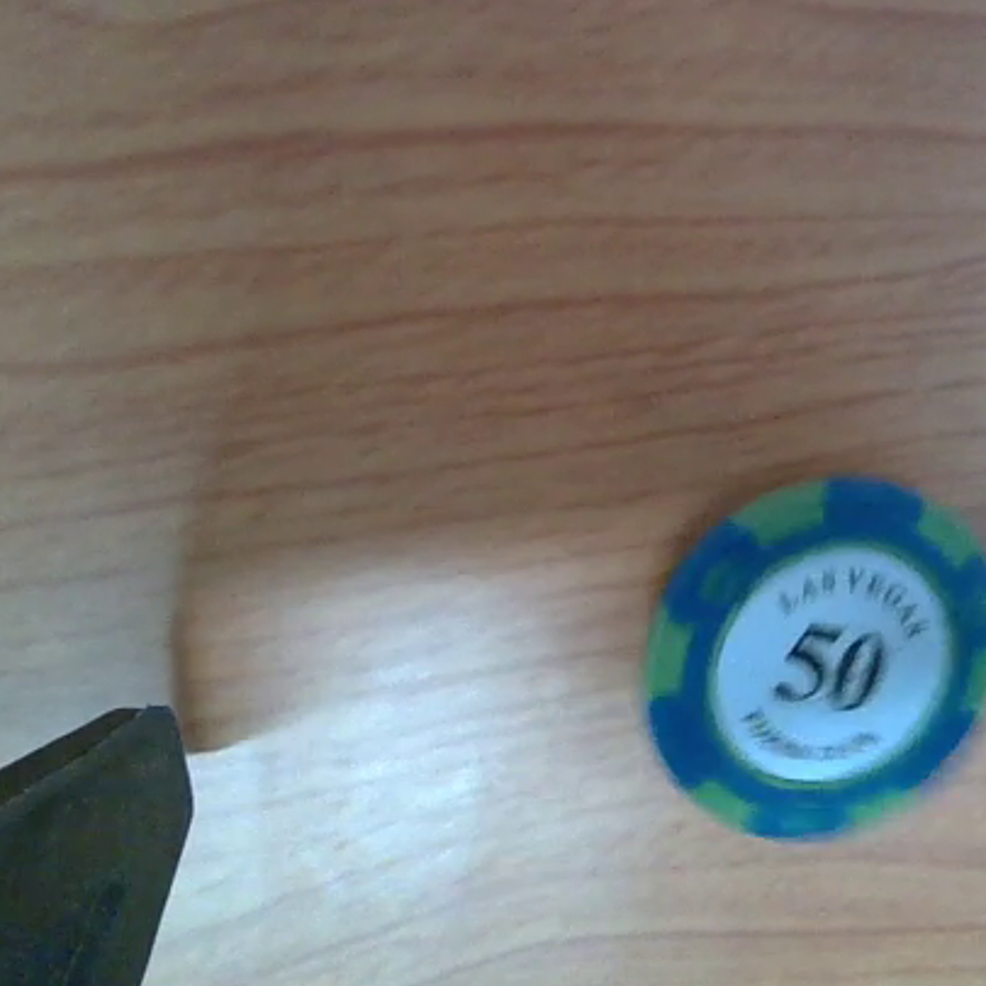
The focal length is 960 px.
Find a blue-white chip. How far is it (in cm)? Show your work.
Pixel: (821, 660)
Edge pixels: (685, 790), (959, 516)
Size in pixels = √((959 - 685)² + (790 - 516)²) = 387 px
Actual size ≈ 4.2 cm
Distance from the camera = focal length × actual size / size in pixels = 960 × 4.2 / 387 = 10.4 cm
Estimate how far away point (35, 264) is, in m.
0.087
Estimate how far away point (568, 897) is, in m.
0.111
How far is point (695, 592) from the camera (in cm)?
9.9
